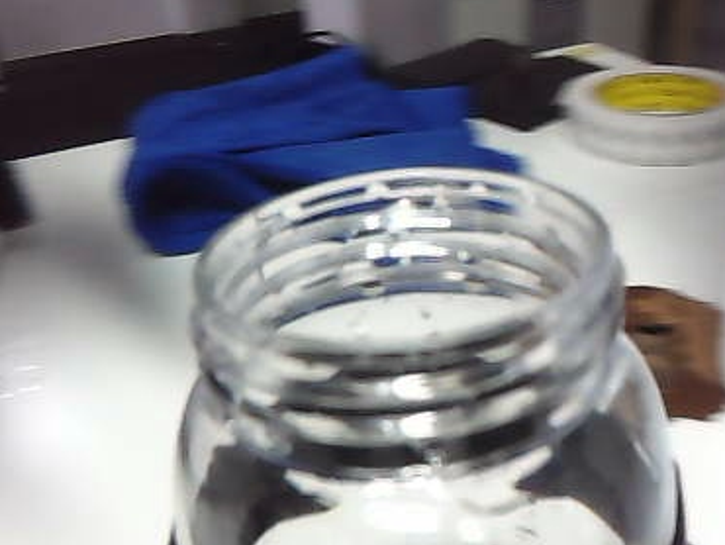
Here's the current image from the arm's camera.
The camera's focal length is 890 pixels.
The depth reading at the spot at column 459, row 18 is 159.2 cm.
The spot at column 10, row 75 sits 315.1 cm from the camera.
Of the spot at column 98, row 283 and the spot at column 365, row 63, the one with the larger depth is the spot at column 365, row 63.
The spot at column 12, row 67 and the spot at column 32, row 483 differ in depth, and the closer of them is the spot at column 32, row 483.
